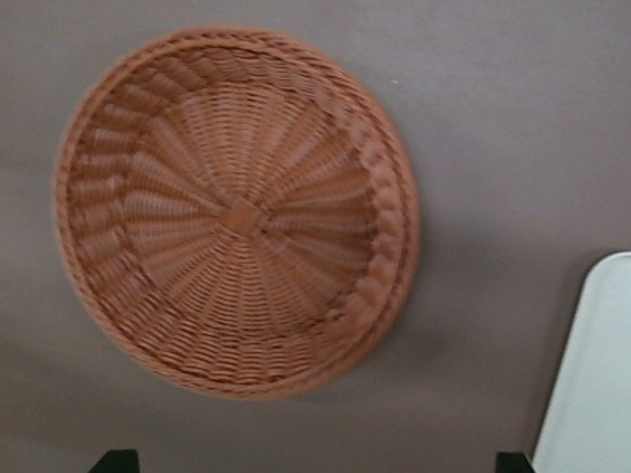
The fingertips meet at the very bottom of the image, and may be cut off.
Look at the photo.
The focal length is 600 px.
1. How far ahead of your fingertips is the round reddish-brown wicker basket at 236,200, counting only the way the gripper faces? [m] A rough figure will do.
0.35 m
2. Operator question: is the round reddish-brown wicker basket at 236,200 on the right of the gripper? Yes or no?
no
